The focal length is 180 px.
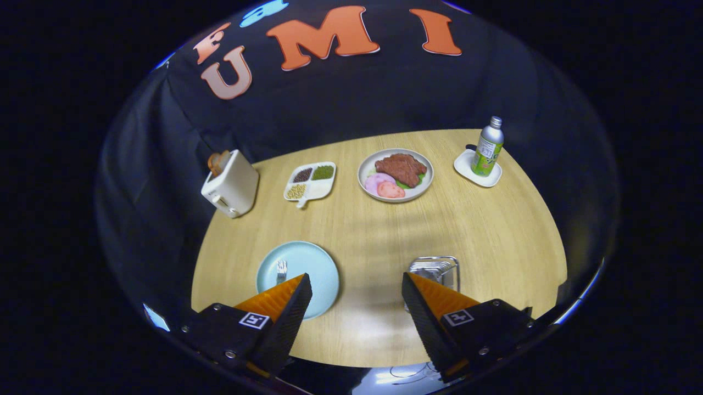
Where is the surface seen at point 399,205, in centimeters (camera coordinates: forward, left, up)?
(41.9, -10.3, -0.2)

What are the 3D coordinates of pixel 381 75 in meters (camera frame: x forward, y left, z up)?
(0.476, -0.090, 0.527)

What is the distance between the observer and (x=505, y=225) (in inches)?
12.19

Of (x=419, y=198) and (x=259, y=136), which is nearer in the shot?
(x=419, y=198)

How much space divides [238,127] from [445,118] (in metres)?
0.945

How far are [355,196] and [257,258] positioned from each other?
318 millimetres

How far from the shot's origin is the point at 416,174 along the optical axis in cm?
43.7

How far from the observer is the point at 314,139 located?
73.8cm

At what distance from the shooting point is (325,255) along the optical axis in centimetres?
35.2

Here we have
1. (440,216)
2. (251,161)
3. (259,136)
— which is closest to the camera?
(440,216)

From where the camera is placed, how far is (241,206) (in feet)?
1.577

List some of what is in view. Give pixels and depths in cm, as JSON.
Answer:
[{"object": "round pale-blue plate", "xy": [307, 263], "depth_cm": 35.6}, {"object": "metal fork", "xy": [281, 271], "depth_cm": 35.2}]

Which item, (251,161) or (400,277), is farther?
(251,161)

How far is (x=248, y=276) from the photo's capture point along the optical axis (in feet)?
1.191

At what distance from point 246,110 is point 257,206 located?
518mm

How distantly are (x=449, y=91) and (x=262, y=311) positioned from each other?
0.830 meters

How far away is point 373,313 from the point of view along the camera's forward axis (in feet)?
0.882

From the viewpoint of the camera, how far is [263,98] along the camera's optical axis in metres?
0.541
